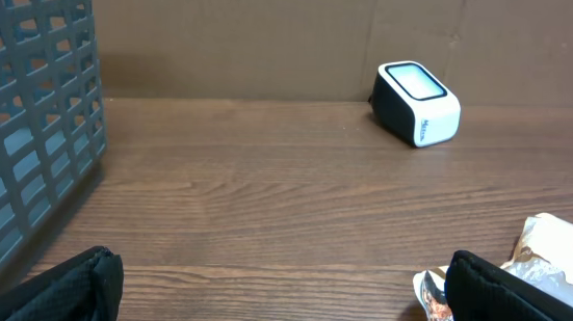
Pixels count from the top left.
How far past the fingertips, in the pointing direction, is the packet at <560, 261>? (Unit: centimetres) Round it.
13 centimetres
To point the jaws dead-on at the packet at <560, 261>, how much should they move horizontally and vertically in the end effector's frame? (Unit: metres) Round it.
right by 0.22 metres, down by 0.12 metres
